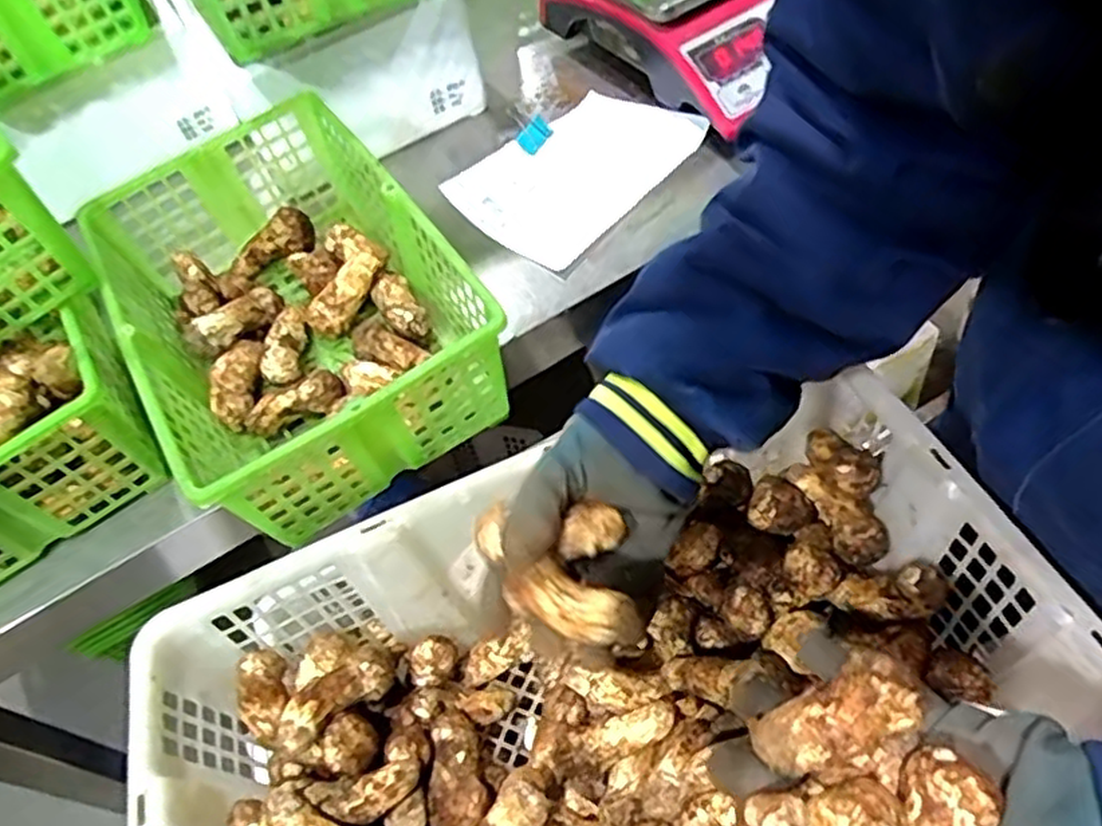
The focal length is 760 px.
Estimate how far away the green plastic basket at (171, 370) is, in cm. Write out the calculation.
Edge pixels: (190, 147), (378, 494)
Physical span: about 29.8 cm
Apparent span = sqrt((378 - 190)^2 + (494 - 147)^2) = 395 px
Depth = focal length * physical span / apparent span = 760 * 29.8 / 395 = 57.3 cm
